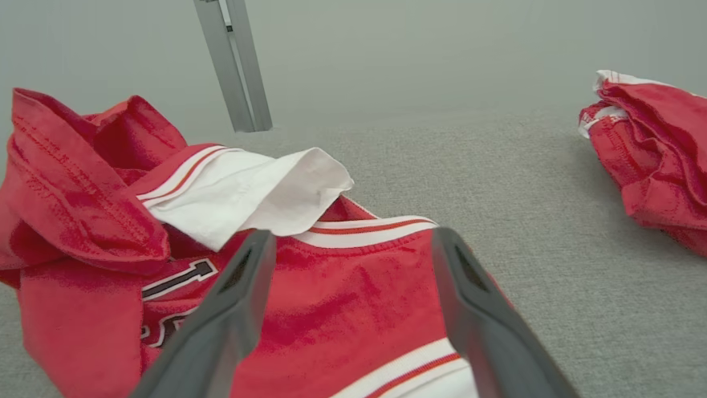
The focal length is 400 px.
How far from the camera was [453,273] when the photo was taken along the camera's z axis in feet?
0.303

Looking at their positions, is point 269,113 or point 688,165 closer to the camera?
point 688,165

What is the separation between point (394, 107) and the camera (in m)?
0.730

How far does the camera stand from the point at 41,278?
192 millimetres

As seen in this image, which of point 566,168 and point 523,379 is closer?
point 523,379

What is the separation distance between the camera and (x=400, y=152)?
14.18 inches

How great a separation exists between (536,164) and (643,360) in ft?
0.572

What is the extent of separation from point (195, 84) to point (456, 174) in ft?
1.846

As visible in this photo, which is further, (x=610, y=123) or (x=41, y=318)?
(x=610, y=123)

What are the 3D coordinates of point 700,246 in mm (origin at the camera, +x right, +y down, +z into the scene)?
(197, 27, 226)

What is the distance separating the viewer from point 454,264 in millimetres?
95

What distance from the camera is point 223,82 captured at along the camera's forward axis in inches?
27.74

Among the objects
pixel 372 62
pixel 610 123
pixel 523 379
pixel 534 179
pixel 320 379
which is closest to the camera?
pixel 523 379

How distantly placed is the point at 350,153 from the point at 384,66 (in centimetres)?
37.6

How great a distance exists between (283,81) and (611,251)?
59.2 centimetres

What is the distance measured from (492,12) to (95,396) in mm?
695

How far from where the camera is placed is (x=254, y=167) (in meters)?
0.238

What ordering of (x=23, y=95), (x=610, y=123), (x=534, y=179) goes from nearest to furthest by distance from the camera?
(x=23, y=95) < (x=610, y=123) < (x=534, y=179)

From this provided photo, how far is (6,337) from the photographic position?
221 millimetres

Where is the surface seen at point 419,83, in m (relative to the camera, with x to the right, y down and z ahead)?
(0.115, -0.203, 0.704)

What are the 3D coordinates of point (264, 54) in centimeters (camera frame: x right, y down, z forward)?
(-15.2, -24.7, 67.8)

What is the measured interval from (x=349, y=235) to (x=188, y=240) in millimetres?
92

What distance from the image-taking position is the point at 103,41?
0.659m
